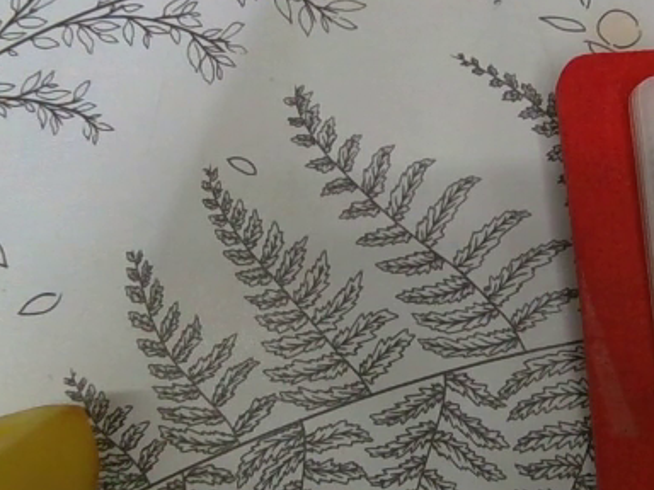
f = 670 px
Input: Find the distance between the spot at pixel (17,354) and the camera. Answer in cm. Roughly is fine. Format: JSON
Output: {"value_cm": 11}
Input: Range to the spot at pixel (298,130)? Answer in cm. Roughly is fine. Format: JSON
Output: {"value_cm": 11}
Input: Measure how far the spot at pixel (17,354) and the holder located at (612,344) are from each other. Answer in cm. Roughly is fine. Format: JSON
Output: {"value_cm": 9}
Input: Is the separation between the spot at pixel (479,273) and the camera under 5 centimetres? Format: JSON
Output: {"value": false}
